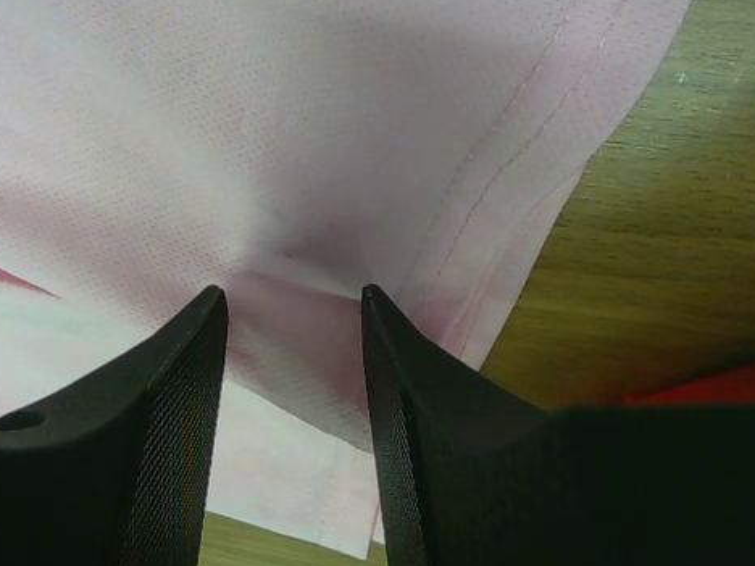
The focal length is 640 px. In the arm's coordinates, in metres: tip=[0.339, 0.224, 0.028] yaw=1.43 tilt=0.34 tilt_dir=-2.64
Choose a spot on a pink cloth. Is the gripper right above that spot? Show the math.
Pink cloth: at (134, 66)
Where the gripper would land: (303, 260)
Gap right in the picture ≈ -0.037 m
Gap up in the picture ≈ 0.049 m
Picture right, in the arm's axes = (cos(yaw), sin(yaw)) = (cos(1.43), sin(1.43)) = (0.140, 0.990)
Picture up, in the arm's axes = (-sin(yaw), cos(yaw)) = (-0.990, 0.140)
Move = gap right * picture right + gap up * picture up = -0.037 * (0.140, 0.990) + 0.049 * (-0.990, 0.140) = (-0.054, -0.030) m
Target = tip + move = (0.339, 0.224) + (-0.054, -0.030) = (0.285, 0.194) m
Distance to move = sqrt((-0.054)^2 + (-0.030)^2) = 0.062 m
Lined up (within 0.02 m)? 0.062 >= 0.02, so no
